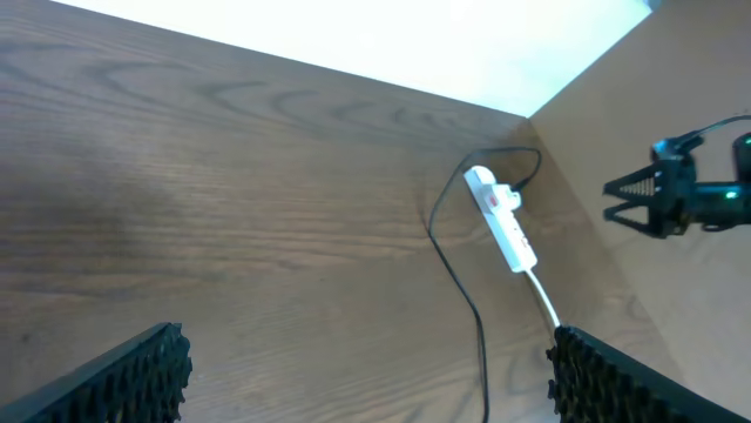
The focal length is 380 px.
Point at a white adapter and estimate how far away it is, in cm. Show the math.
Location: (496, 199)
Edges: (482, 167), (532, 267)
Size in pixels = √((532 − 482)² + (267 − 167)²) = 112 px
Actual size ≈ 20.2 cm
Depth = focal length × actual size ÷ size in pixels = 380 × 20.2 ÷ 112 = 68.5 cm
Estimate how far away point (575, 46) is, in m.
0.861
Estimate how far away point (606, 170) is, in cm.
91.4
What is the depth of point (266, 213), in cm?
44.1
